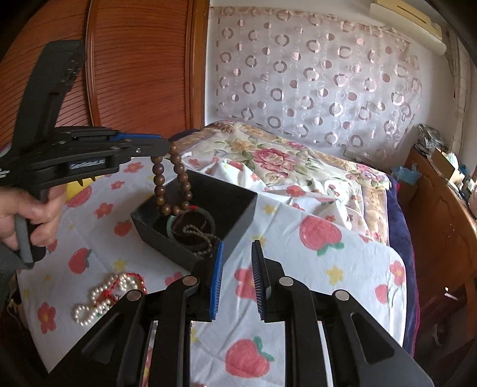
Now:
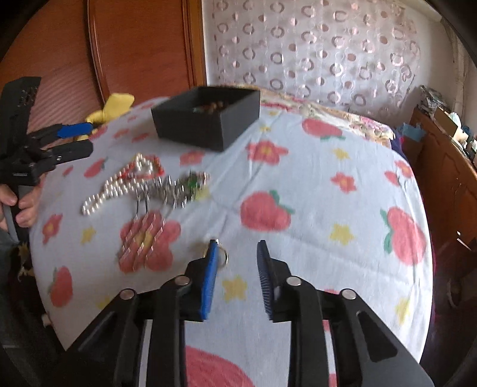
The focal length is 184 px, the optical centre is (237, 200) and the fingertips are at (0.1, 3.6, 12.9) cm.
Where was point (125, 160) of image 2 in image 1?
[108, 265]
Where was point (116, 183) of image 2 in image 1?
[103, 302]
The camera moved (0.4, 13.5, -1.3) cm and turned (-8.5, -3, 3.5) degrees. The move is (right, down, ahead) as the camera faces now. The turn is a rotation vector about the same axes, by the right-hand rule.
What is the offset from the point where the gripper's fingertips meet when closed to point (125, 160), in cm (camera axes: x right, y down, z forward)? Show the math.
Match in image 1: (108, 265)
Lens distortion: too large to triangulate
Estimated depth ~ 24.3 cm
Right of the camera ~ -17.5 cm
Down from the camera ~ -6.2 cm
Offset = (right, down, depth) - fingertips = (-17.5, -6.2, 24.3) - (0.1, 3.6, 12.9) = (-17.6, -9.8, 11.4) cm
Between the fingers? no
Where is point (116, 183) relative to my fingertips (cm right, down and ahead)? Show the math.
Match in image 1: (103, 302)
Lens distortion: too large to triangulate
Estimated depth ~ 19.4 cm
Right of the camera ~ -15.3 cm
Down from the camera ~ -2.2 cm
Offset = (right, down, depth) - fingertips = (-15.3, -2.2, 19.4) - (0.1, 3.6, 12.9) = (-15.4, -5.8, 6.5) cm
Between the fingers? no
